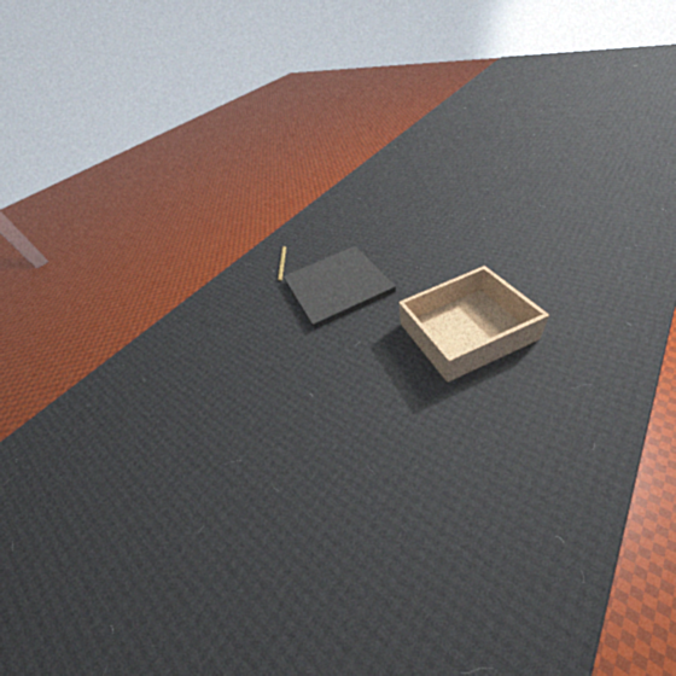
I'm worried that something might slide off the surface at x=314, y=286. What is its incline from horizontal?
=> 0 deg
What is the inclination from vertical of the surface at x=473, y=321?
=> 90 deg
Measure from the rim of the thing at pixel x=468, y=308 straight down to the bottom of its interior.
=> 3 centimetres
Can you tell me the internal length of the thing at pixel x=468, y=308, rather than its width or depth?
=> 10 centimetres
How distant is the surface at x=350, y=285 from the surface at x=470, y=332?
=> 15 centimetres
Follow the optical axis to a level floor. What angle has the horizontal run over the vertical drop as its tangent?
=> 44 deg
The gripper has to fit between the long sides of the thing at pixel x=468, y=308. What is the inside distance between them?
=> 8 centimetres
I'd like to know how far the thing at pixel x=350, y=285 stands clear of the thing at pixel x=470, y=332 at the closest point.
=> 5 centimetres
